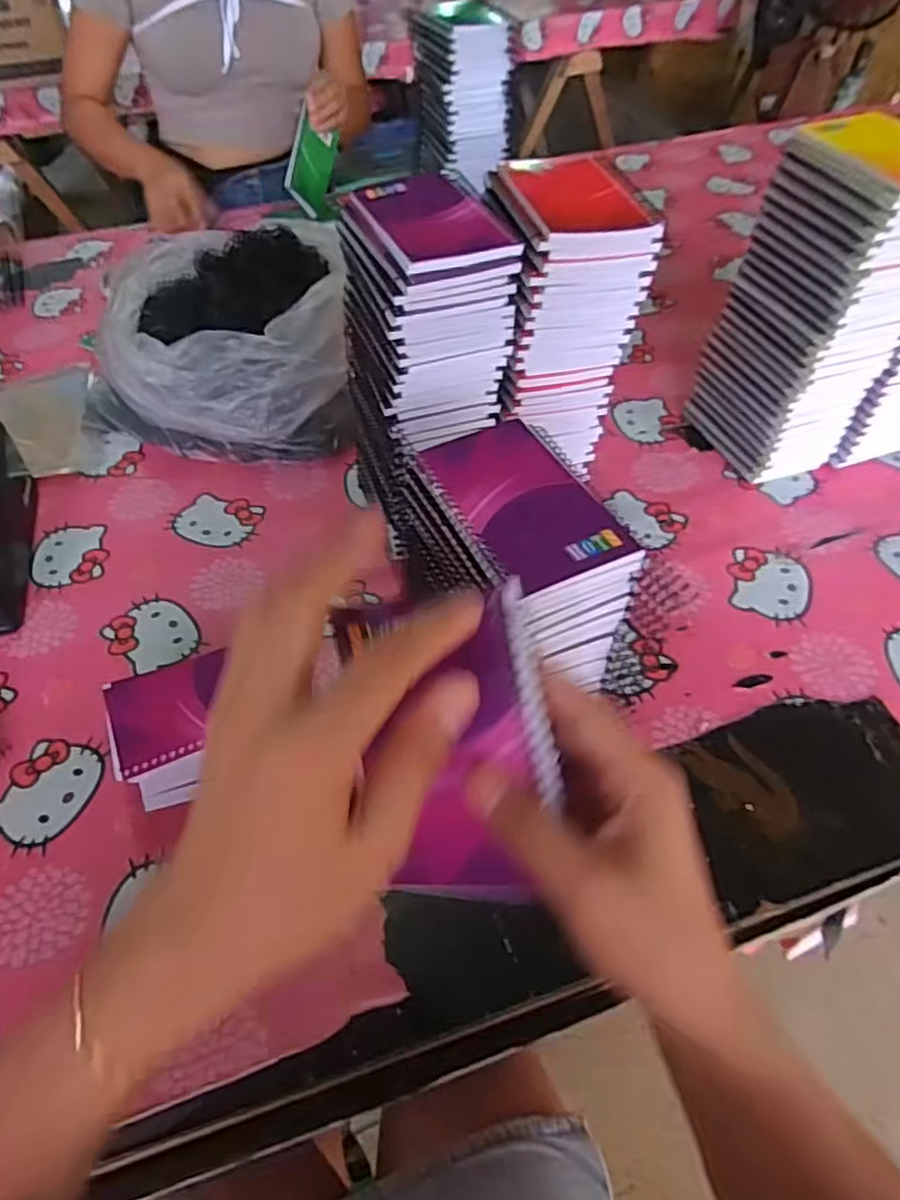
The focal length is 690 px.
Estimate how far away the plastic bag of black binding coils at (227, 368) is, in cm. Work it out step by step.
Edge pixels: (95, 340), (346, 340)
Physical size ≈ 28.6 cm
Apparent size = 346 - 95 = 251 px
Depth = focal length × physical size / apparent size = 690 × 28.6 / 251 = 78.6 cm
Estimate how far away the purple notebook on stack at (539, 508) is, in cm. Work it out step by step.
Edge pixels: (427, 568), (603, 503)
Physical size ≈ 10.7 cm
Apparent size = √((603 - 427)² + (568 - 503)²) = 188 px
Depth = focal length × physical size / apparent size = 690 × 10.7 / 188 = 39.3 cm
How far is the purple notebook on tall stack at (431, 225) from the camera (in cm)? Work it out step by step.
Edge pixels: (342, 198), (521, 254)
Physical size ≈ 12.9 cm
Apparent size = √((521 - 342)² + (254 - 198)²) = 188 px
Depth = focal length × physical size / apparent size = 690 × 12.9 / 188 = 47.3 cm
